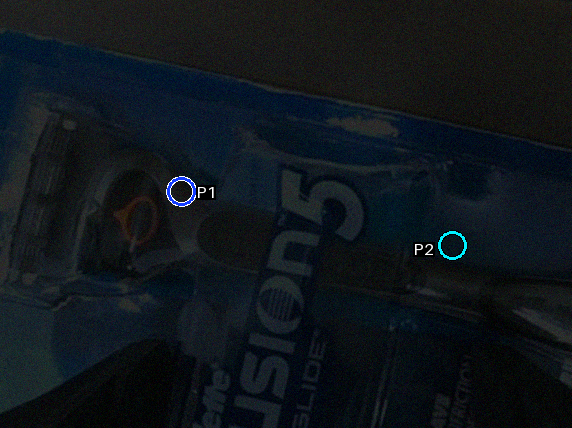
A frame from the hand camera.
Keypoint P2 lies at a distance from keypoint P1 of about seven centimetres.
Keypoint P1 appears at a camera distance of seventeen centimetres.
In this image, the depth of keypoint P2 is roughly sixteen centimetres.
